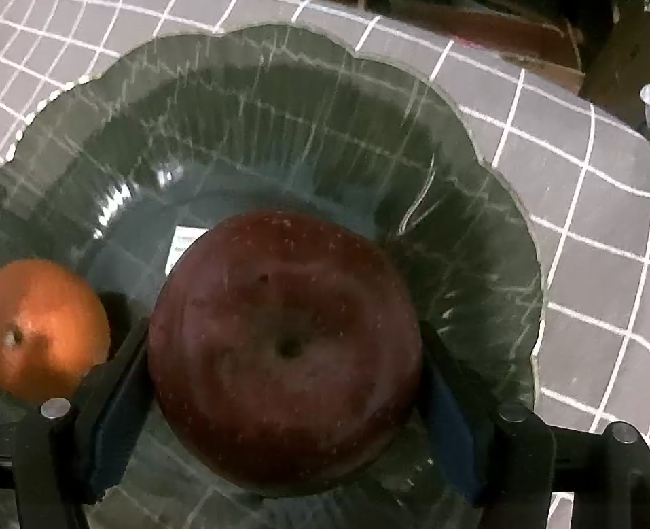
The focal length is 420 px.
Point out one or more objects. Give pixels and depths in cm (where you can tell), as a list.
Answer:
- dark red apple [284,350]: 8.6 cm
- green glass plate [490,216]

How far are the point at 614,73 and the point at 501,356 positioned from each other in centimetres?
43.6

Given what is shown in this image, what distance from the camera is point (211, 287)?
3.43 inches

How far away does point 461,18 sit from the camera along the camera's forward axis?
1.657ft

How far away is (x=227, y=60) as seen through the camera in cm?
17.0

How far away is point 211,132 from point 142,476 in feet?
0.551

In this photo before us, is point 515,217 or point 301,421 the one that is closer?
point 301,421

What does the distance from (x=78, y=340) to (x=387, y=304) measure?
0.123 metres

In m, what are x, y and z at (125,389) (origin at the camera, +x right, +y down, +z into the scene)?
(-0.043, 0.029, 0.083)

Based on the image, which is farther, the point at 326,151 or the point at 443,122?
the point at 326,151

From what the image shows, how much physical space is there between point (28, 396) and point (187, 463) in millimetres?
72

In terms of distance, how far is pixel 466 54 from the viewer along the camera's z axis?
0.181 metres

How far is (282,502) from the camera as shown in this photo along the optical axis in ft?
0.489

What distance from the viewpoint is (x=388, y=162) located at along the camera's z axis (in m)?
0.152

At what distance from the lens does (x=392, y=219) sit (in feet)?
0.519

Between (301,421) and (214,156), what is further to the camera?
(214,156)

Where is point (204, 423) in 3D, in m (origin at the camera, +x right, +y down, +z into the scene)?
(-0.025, 0.035, 0.084)

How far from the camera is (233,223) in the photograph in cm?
9.7
